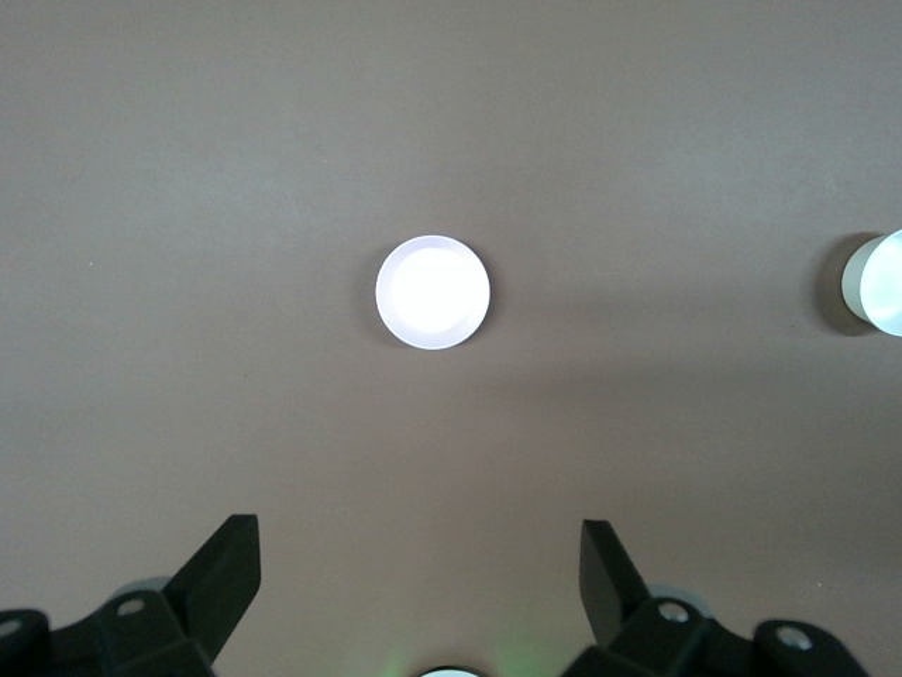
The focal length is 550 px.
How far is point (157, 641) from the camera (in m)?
0.093
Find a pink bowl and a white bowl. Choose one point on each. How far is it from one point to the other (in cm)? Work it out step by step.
Pink bowl: pixel (433, 294), depth: about 60.4 cm
White bowl: pixel (875, 282), depth: about 56.3 cm
Gap across the image: about 46.2 cm
Depth gap = 60.4 - 56.3 = 4.1 cm
Total distance = sqrt(gap across the image^2 + depth gap^2) = sqrt(46.2^2 + 4.1^2) = 46.4 cm
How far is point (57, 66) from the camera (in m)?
0.559
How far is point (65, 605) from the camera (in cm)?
66.7
